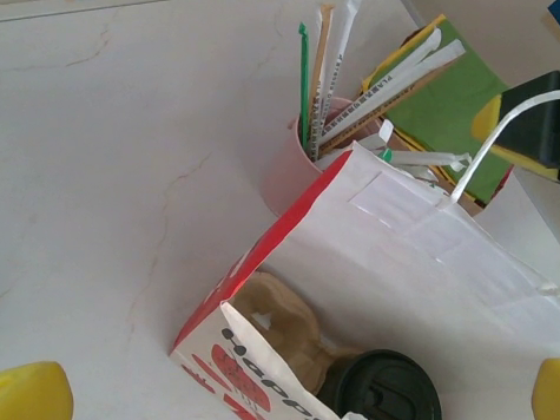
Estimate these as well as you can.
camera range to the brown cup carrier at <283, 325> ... 0.439 meters
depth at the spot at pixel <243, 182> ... 0.511 meters
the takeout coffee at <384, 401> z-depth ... 0.332 meters
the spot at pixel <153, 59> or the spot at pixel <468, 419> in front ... the spot at pixel <468, 419>
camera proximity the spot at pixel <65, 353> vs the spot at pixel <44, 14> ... the spot at pixel <65, 353>
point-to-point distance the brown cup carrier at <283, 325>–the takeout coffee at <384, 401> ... 0.133 meters
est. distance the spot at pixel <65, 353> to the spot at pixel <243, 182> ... 0.238 meters
